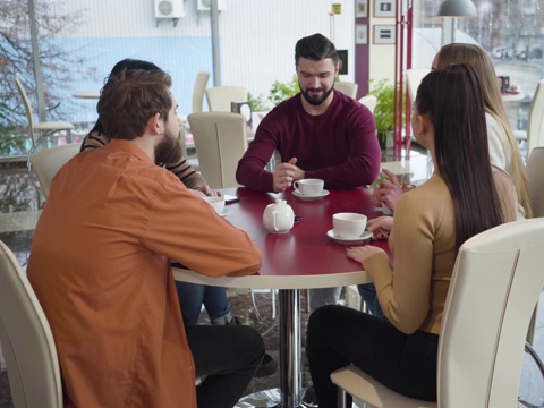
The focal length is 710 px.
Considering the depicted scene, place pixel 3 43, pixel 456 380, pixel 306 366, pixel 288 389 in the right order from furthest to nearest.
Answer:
pixel 3 43 → pixel 306 366 → pixel 288 389 → pixel 456 380

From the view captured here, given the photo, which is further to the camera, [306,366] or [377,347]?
[306,366]

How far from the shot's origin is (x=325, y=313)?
2091mm

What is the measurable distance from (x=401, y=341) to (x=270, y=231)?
552 mm

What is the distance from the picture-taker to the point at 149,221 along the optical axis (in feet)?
5.72

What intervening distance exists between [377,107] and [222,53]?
2033 millimetres

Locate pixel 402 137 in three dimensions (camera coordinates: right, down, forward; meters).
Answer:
(1.59, -0.81, 8.52)

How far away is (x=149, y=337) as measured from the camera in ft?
5.87

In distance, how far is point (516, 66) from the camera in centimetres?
743

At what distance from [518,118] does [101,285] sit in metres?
6.69

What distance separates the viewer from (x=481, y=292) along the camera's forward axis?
60.3 inches

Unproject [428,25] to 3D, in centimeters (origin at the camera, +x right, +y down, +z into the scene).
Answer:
(198, -225, 885)

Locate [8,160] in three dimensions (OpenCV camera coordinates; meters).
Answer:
(-2.93, -0.49, 8.01)

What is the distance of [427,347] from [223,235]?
1.92 ft

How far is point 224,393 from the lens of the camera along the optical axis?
2.12 m

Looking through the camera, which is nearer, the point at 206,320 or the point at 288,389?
the point at 288,389

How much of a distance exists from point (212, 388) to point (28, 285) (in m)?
0.72

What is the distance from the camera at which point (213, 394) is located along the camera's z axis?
2.12m

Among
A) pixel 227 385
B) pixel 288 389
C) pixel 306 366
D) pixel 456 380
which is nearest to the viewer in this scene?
pixel 456 380

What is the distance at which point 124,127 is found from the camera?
6.12 ft

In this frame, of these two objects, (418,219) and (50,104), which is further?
(50,104)

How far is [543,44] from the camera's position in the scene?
684 cm

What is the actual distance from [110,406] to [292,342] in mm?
812
